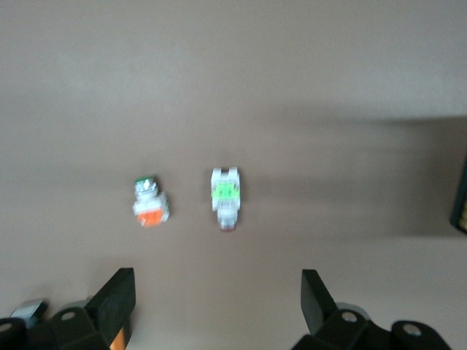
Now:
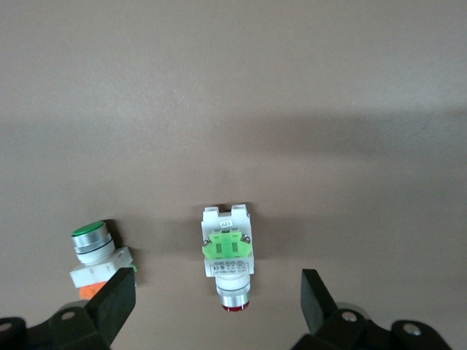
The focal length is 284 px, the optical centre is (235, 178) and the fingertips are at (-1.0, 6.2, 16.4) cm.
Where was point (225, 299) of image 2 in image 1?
[222, 224]
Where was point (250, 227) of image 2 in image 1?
[239, 182]
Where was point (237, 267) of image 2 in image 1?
[230, 205]
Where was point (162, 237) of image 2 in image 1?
[187, 185]
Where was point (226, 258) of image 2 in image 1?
[224, 199]
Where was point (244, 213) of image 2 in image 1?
[236, 173]
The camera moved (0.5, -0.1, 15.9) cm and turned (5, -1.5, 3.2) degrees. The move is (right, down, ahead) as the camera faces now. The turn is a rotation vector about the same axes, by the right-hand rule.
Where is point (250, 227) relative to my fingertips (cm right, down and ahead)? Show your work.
In image 1: (239, 182)
Lens distortion: small
Corrected for the turn = (239, 182) rotated by (-5, 1.5, -3.2) degrees = (247, 206)
Shift in y = 206 - 227 = -21 px
Pixels from centre = 206 - 178 = 28 px
Depth = (focal length * move down - pixels from centre * move ahead) / shift = (284 * (-0.1) - 28 * 15.9) / (-21) = (-28.4 - 445.2) / (-21) = -473.6 / (-21) = 22.6 cm
Right of the camera = (x - centre x) * depth / focal length = (250 - 235) * 22.6 / 284 = 1.2 cm
Down from the camera = (y - centre y) * depth / focal length = (227 - 178) * 22.6 / 284 = 3.9 cm
Offset = (right, down, depth) - fingertips = (1.2, 3.9, 22.6) - (-1.0, 6.2, 16.4) = (2.2, -2.3, 6.2) cm
Between the fingers? no
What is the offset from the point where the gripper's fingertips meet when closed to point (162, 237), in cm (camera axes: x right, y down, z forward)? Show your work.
In image 1: (187, 185)
Lens distortion: small
Corrected for the turn = (187, 185) rotated by (-5, 1.5, -3.2) degrees = (195, 212)
Shift in x = 195 - 162 = 33 px
Pixels from centre = 195 - 235 = -40 px
Depth = (focal length * move right - pixels from centre * move ahead) / shift = (284 * 0.5 - (-40) * 15.9) / 33 = (142 - (-636)) / 33 = 778 / 33 = 23.6 cm
Right of the camera = (x - centre x) * depth / focal length = (162 - 235) * 23.6 / 284 = -6.1 cm
Down from the camera = (y - centre y) * depth / focal length = (237 - 178) * 23.6 / 284 = 4.9 cm
Offset = (right, down, depth) - fingertips = (-6.1, 4.9, 23.6) - (-1.0, 6.2, 16.4) = (-5.1, -1.3, 7.2) cm
Between the fingers? no
